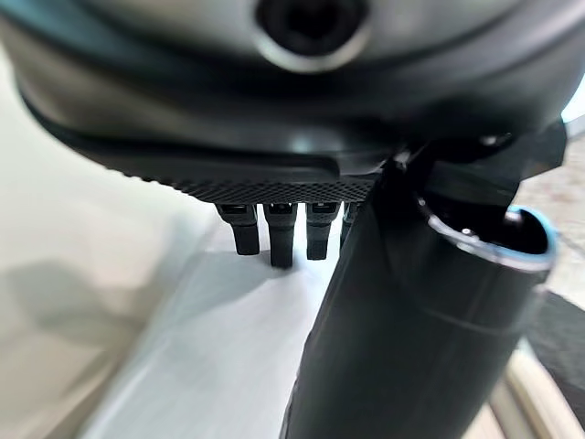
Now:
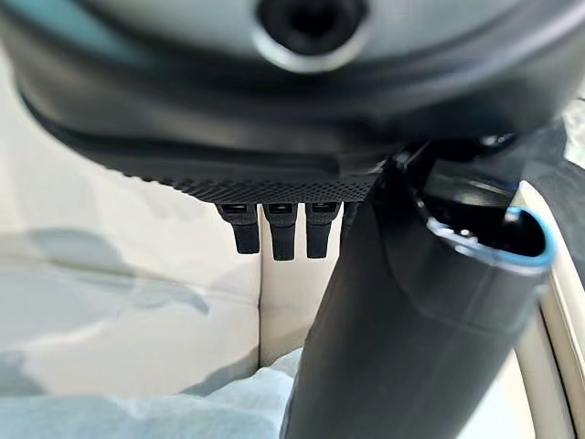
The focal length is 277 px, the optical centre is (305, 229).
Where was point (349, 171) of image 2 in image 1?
on the gripper
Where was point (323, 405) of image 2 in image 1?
on the gripper
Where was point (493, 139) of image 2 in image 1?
on the gripper
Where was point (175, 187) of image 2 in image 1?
on the gripper
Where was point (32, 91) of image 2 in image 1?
on the gripper
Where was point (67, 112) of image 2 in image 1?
on the gripper
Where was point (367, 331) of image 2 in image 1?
on the gripper
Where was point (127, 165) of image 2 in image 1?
on the gripper
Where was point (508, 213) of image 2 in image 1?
on the gripper
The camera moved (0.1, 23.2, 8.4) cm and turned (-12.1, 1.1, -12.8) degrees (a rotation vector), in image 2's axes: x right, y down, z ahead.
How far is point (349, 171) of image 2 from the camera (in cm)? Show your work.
Same point in image 1: it moves with the camera, so can't triangulate
Depth by eye: about 7.0 cm
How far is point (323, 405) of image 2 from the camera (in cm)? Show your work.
Same point in image 1: it moves with the camera, so can't triangulate
Depth by eye: about 8.1 cm
